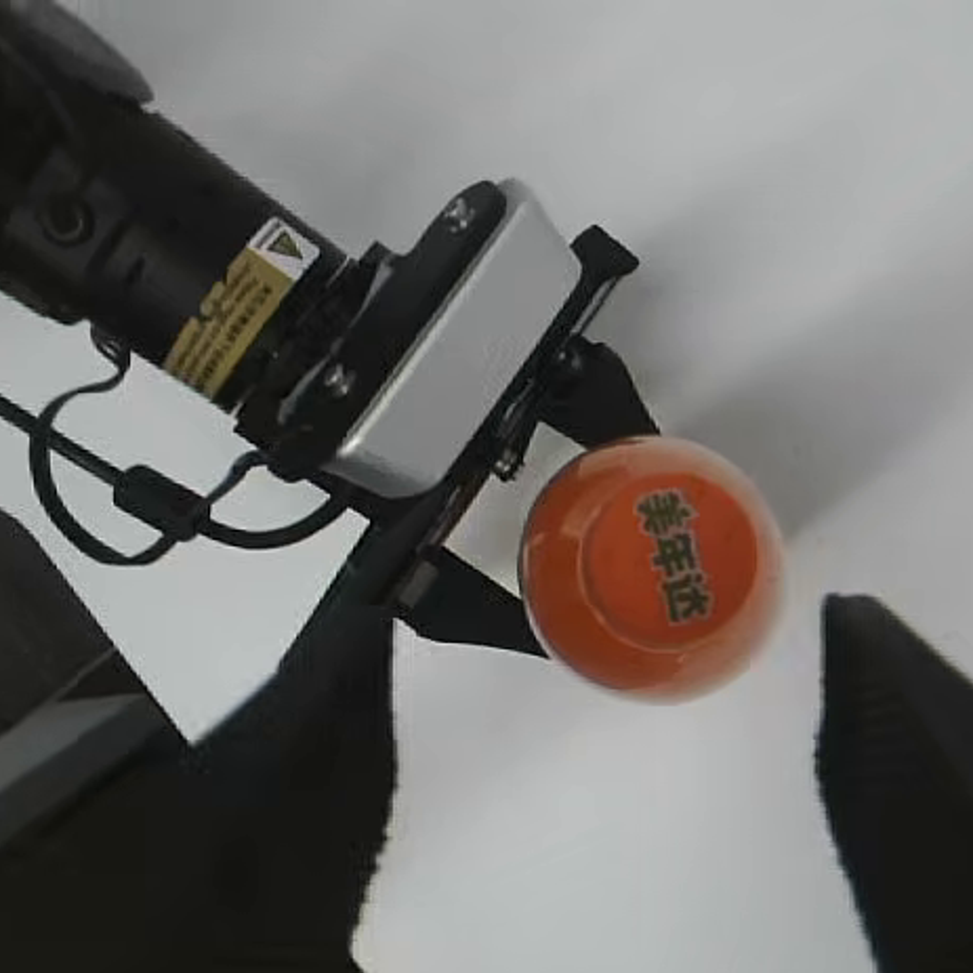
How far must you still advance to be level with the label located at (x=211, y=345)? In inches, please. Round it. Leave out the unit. 6
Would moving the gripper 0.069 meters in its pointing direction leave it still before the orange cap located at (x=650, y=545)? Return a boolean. false
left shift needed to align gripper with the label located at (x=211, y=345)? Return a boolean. true
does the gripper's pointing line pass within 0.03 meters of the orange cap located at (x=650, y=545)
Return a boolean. true
